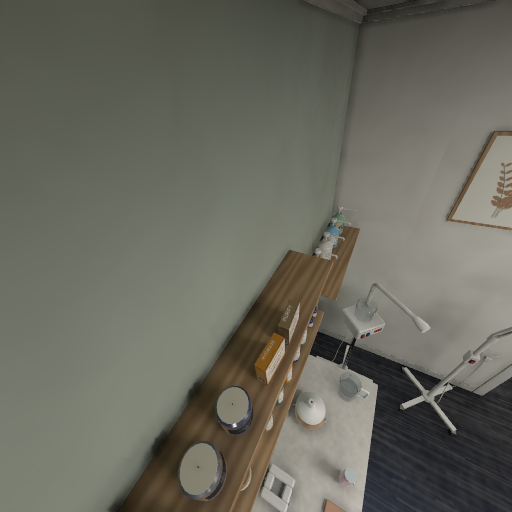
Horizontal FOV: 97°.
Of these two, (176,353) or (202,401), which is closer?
(176,353)

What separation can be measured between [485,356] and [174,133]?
92.20 inches

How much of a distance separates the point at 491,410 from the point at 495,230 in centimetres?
161.8

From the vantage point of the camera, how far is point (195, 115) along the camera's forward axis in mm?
312

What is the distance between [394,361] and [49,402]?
2.55 m

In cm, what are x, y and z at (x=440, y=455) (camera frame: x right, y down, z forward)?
(131.7, 142.4, 159.4)

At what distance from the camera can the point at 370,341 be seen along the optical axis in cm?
211.5

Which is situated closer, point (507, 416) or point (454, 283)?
point (454, 283)

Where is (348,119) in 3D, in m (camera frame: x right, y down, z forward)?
(0.478, -0.706, 1.154)

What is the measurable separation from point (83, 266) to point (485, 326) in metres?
2.15

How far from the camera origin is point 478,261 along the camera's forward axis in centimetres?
126.2

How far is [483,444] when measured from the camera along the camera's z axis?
161.8cm

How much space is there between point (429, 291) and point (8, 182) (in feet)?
6.37

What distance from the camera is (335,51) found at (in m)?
0.76

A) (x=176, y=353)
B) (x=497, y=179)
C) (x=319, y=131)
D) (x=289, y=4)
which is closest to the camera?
(x=176, y=353)

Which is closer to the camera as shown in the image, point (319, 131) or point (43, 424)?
point (43, 424)

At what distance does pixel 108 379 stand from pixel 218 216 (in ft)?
0.97

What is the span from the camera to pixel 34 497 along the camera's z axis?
0.820 feet

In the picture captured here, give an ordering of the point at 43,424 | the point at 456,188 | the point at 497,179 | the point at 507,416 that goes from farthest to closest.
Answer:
the point at 507,416, the point at 456,188, the point at 497,179, the point at 43,424

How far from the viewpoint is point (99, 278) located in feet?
0.83

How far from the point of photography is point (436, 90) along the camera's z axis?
0.95 metres

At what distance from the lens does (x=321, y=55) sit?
66.0 cm

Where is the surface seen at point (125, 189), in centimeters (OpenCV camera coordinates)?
(-14.8, -7.5, 25.3)
